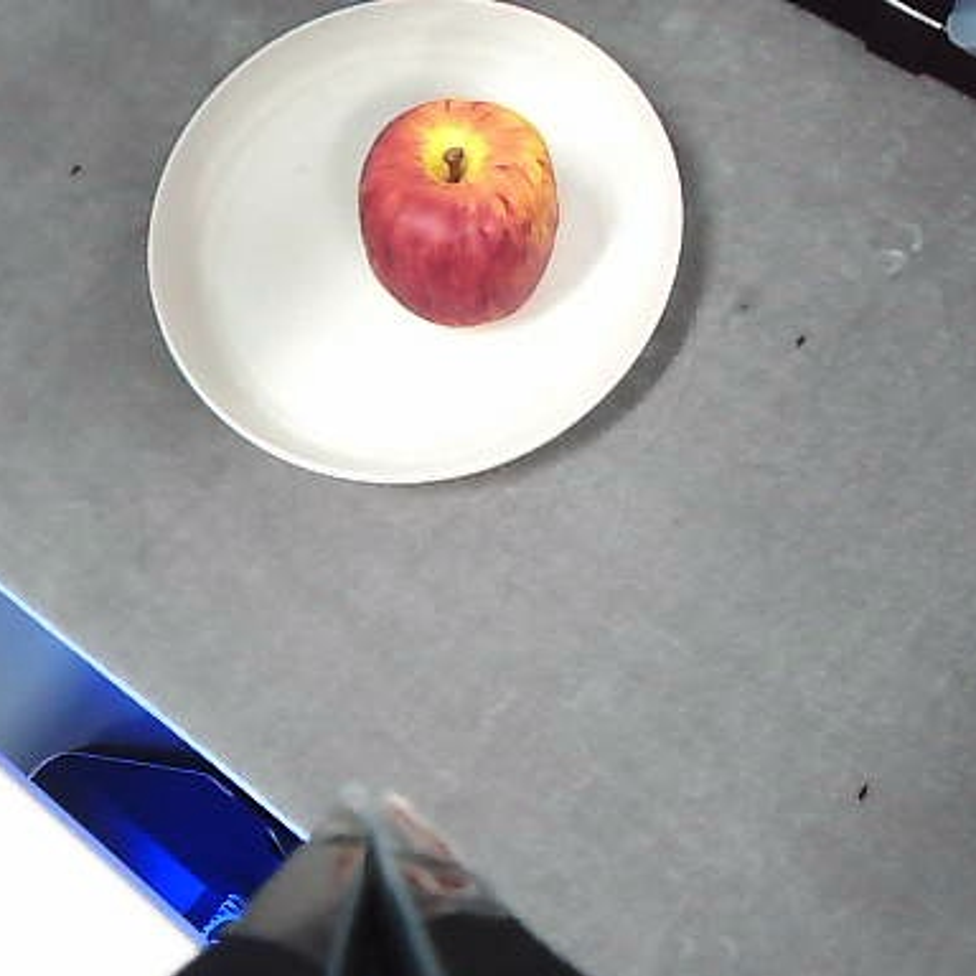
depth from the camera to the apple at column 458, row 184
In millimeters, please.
about 383 mm

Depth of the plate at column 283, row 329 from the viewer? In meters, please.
about 0.452 m

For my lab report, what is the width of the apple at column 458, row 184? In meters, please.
about 0.068 m

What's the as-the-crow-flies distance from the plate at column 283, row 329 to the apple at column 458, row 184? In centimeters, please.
about 9.9 cm

